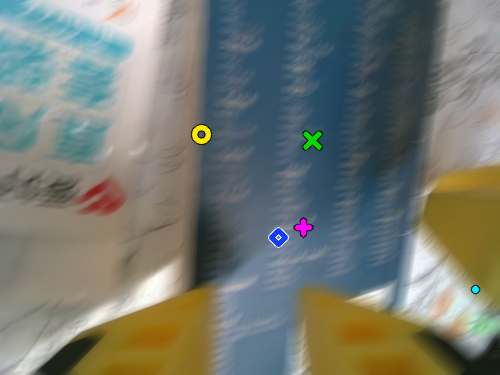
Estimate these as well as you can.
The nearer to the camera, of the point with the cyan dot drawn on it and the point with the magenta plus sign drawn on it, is the point with the cyan dot drawn on it.
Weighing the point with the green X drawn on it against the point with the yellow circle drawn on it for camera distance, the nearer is the point with the yellow circle drawn on it.
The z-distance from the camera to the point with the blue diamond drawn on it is 0.114 m.
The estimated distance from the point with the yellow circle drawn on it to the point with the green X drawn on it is 0.044 m.
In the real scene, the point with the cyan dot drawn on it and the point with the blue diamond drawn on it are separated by 0.064 m, point to point.
